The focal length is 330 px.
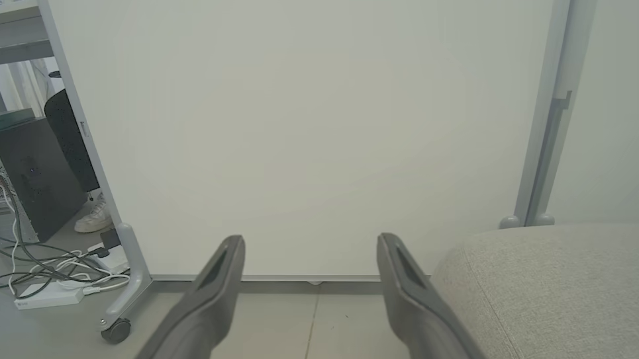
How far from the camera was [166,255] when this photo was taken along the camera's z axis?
839 mm

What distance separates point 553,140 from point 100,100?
95.2 cm

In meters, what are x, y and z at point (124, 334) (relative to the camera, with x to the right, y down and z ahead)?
(-0.468, 0.372, 0.745)

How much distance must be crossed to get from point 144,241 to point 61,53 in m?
0.465

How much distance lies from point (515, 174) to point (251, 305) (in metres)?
0.693

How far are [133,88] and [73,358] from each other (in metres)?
0.627

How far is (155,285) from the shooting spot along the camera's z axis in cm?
93.9

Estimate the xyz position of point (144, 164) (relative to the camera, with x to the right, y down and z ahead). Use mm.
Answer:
(-407, -34, 740)

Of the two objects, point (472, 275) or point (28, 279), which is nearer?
point (472, 275)

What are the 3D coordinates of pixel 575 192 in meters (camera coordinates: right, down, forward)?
(0.551, 0.029, 0.722)

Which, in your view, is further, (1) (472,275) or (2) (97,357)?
(2) (97,357)

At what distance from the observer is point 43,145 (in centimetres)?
131.1

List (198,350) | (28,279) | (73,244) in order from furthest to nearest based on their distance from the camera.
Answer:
1. (73,244)
2. (28,279)
3. (198,350)

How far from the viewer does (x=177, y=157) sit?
2.390 ft

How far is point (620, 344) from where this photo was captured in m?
0.260

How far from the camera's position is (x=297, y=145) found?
708 mm

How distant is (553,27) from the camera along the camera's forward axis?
2.005ft

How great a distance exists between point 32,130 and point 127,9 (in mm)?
1031

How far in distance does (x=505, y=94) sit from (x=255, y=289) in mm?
759

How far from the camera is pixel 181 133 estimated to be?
706 mm

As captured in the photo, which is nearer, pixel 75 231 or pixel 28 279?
pixel 28 279

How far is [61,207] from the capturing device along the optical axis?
1.390 meters

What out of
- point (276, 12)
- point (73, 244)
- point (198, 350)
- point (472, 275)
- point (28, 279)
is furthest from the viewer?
point (73, 244)
